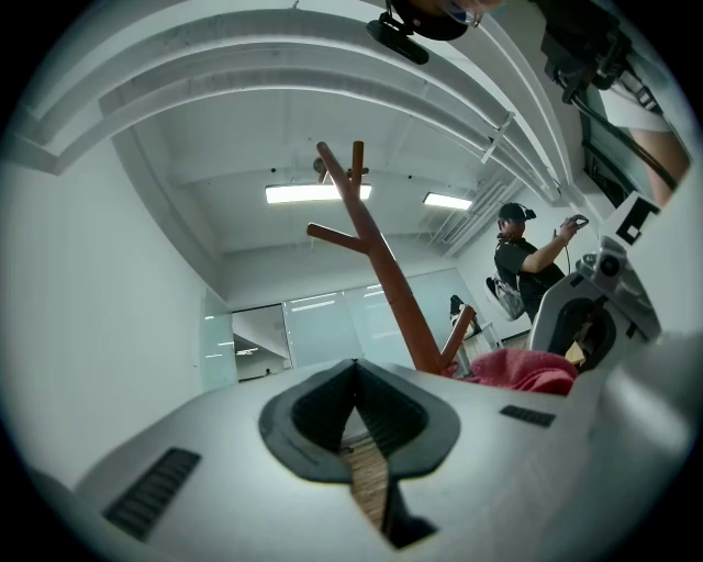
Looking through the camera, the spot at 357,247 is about 0.22 m away.
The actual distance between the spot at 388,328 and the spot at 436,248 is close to 2.33 m.
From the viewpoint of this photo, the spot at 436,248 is 3.69 m away.
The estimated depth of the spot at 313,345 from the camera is 2.38 m.
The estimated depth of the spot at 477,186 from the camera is 2.43 m.
